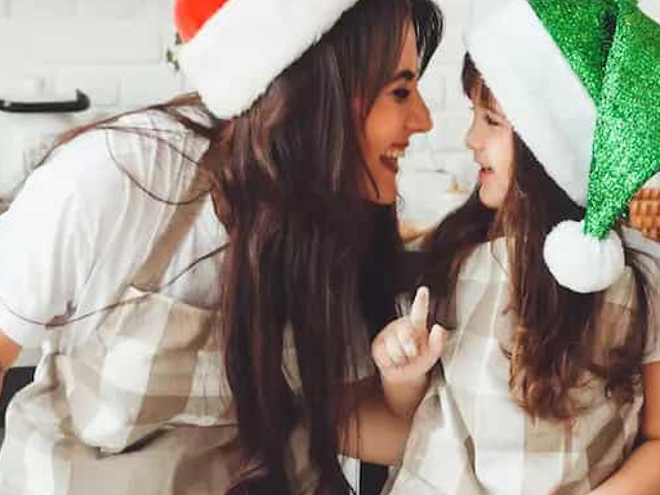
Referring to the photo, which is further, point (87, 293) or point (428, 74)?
point (428, 74)

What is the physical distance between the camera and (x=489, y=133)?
177 centimetres

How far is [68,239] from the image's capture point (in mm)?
1732

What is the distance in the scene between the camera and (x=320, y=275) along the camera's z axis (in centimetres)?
174

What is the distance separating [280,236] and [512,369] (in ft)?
0.98

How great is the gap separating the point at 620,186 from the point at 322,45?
41 centimetres

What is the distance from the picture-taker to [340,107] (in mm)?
1760

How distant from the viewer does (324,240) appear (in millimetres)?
1750

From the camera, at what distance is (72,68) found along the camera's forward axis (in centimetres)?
334

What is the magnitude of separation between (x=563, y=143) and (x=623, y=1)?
0.55 ft

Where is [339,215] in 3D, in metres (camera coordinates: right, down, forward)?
(0.01, -0.04, 1.77)

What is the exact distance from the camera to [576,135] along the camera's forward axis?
65.7 inches

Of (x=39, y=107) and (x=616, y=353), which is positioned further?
(x=39, y=107)

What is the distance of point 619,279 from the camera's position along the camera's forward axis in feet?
5.57

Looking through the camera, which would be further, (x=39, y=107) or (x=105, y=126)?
(x=39, y=107)

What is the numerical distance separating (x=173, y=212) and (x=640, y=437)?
0.59 meters

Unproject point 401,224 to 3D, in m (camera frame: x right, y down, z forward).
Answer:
(0.13, -0.04, 2.73)

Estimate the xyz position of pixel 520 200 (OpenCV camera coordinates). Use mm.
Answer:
(217, -54, 1739)

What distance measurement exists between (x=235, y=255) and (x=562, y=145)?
386mm

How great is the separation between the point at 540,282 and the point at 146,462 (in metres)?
0.48

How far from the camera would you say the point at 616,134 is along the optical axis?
1.54 m
